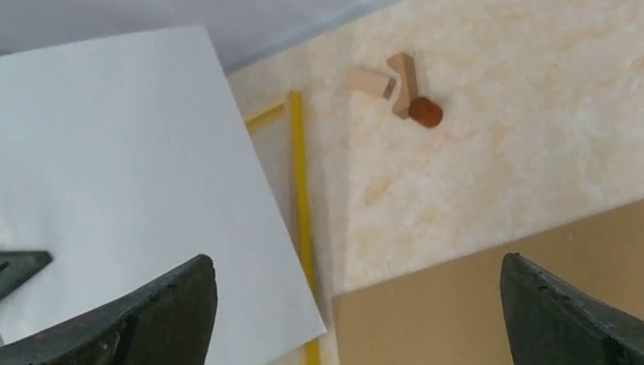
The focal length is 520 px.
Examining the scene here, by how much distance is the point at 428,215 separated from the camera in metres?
0.568

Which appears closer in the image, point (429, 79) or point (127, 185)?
point (127, 185)

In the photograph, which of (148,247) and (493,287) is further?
(148,247)

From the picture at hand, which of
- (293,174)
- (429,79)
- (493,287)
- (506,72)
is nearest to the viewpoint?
(493,287)

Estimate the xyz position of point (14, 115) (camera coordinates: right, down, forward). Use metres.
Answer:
(-0.302, -0.066, 0.542)

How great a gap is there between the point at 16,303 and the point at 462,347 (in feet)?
1.423

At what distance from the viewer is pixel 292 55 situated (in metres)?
0.790

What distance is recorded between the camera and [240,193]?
601 mm

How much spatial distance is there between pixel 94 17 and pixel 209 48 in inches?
10.95

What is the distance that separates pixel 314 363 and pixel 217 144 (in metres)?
0.281

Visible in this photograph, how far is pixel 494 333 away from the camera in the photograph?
1.593ft

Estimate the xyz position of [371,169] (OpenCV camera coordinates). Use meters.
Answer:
(0.062, -0.015, 0.637)

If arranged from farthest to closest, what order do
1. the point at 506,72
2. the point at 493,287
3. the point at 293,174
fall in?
1. the point at 293,174
2. the point at 506,72
3. the point at 493,287

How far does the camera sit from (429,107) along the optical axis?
57.5 centimetres

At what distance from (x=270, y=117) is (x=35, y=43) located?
1.381ft

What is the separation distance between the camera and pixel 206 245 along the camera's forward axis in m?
0.572

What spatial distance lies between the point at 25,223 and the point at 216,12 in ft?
1.300

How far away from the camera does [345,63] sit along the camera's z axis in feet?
2.334

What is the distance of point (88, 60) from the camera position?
57.3cm

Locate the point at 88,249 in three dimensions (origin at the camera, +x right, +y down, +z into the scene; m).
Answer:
(-0.232, 0.067, 0.541)

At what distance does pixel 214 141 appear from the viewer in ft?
1.984

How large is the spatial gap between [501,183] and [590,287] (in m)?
0.134

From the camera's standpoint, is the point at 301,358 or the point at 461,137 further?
the point at 301,358
